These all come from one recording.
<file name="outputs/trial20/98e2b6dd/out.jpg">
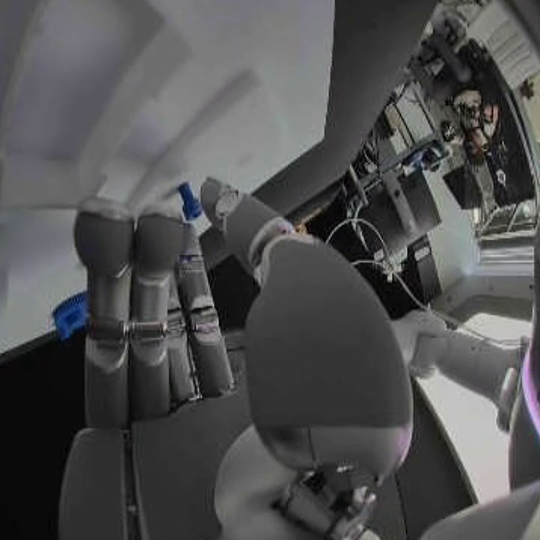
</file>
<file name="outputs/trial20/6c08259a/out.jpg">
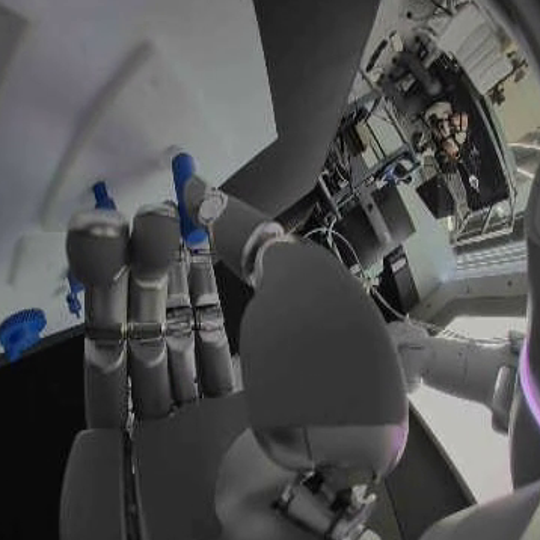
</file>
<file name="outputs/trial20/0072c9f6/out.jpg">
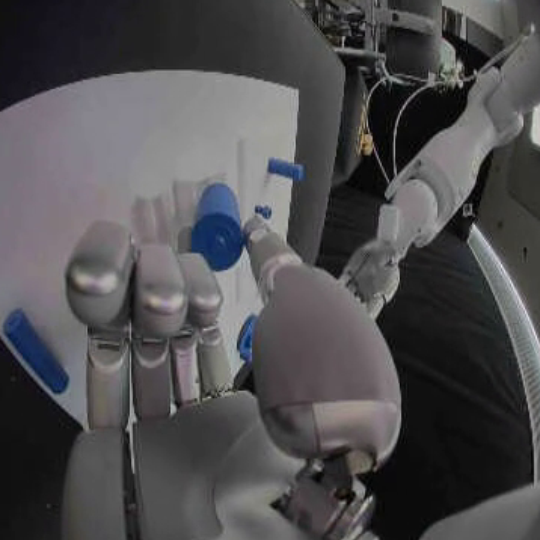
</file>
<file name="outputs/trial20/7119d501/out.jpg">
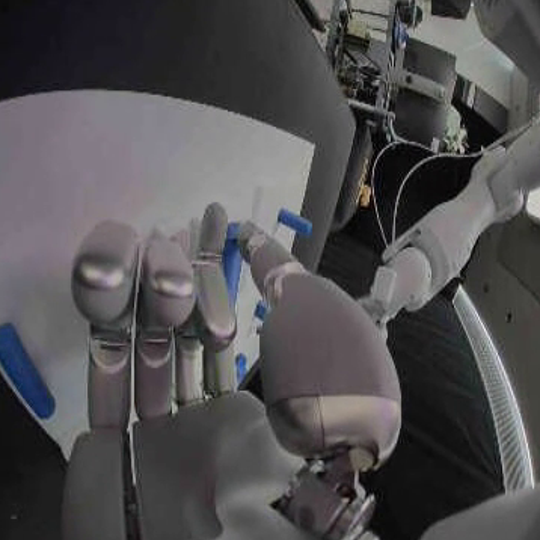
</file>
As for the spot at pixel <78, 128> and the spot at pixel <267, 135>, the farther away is the spot at pixel <267, 135>.
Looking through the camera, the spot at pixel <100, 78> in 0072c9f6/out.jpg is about 7 cm away.
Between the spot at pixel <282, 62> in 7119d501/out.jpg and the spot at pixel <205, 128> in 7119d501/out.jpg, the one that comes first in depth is the spot at pixel <205, 128> in 7119d501/out.jpg.
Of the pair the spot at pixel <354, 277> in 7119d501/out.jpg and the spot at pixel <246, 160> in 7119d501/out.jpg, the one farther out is the spot at pixel <354, 277> in 7119d501/out.jpg.
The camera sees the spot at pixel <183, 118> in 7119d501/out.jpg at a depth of 10 cm.
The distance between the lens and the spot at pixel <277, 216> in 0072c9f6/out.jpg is 32 cm.
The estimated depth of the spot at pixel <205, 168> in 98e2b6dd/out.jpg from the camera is 13 cm.
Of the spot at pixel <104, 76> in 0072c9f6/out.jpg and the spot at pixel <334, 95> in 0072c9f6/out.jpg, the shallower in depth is the spot at pixel <104, 76> in 0072c9f6/out.jpg.
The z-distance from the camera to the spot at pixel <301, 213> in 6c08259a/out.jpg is 140 cm.
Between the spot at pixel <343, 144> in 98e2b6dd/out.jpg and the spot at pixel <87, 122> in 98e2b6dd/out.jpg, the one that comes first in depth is the spot at pixel <87, 122> in 98e2b6dd/out.jpg.
